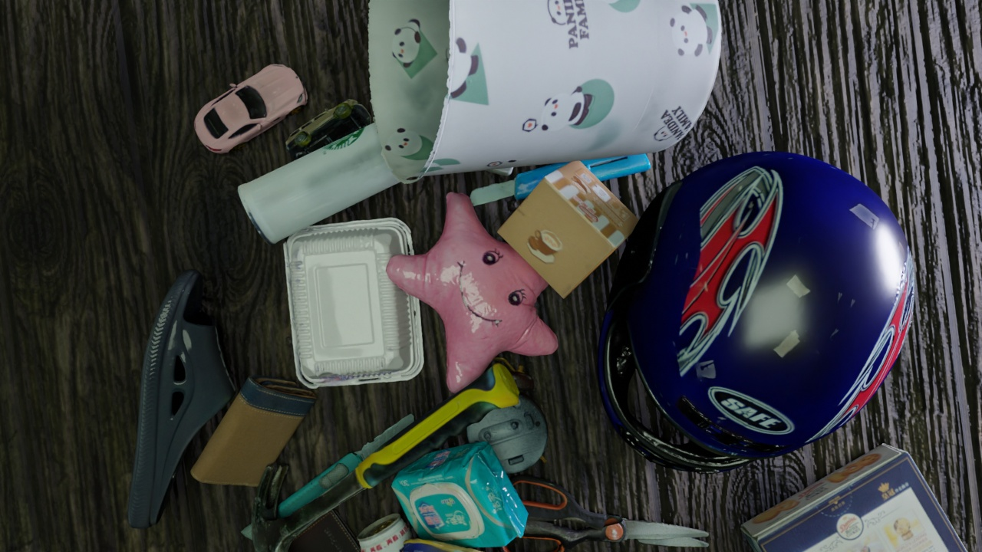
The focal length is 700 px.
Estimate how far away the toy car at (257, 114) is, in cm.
73.2
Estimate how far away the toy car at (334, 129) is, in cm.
72.8
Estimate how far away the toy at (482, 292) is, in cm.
71.2
